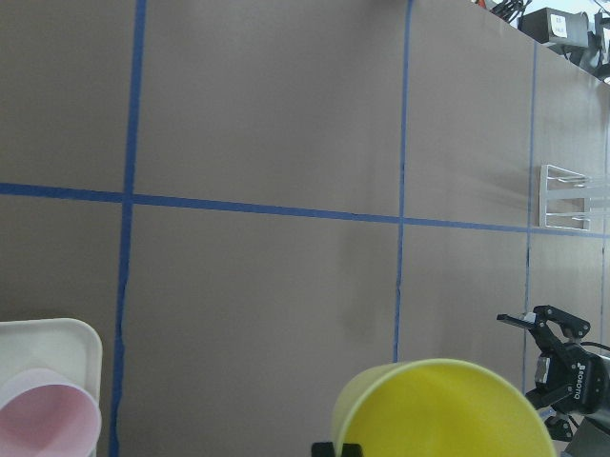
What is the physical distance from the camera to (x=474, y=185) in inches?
30.63

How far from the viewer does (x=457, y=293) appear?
749 millimetres

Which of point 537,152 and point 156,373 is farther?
point 537,152

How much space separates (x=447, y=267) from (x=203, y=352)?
435mm

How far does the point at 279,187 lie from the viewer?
0.533 m

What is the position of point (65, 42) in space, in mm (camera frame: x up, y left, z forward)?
(168, 214, 393)

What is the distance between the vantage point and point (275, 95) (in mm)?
527

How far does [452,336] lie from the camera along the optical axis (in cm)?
74.3

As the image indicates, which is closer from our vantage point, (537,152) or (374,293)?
(374,293)

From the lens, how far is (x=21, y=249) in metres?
0.375

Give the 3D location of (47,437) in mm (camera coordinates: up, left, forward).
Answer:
(-177, 221, 378)

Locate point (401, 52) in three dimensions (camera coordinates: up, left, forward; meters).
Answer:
(0.266, -0.143, 0.660)

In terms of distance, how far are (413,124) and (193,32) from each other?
1.167 feet

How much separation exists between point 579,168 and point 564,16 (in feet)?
1.230

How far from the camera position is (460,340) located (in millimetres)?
756

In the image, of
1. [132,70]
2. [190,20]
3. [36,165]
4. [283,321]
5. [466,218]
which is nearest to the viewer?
[36,165]

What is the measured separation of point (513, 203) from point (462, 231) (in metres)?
0.174

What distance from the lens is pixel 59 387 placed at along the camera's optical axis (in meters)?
0.380

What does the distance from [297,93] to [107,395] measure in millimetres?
392

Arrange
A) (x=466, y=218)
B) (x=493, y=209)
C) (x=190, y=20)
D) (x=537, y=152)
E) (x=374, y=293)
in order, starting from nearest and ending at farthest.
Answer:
(x=190, y=20), (x=374, y=293), (x=466, y=218), (x=493, y=209), (x=537, y=152)

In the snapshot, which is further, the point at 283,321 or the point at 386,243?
the point at 386,243

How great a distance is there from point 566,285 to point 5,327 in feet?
3.464

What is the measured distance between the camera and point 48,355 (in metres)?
0.386
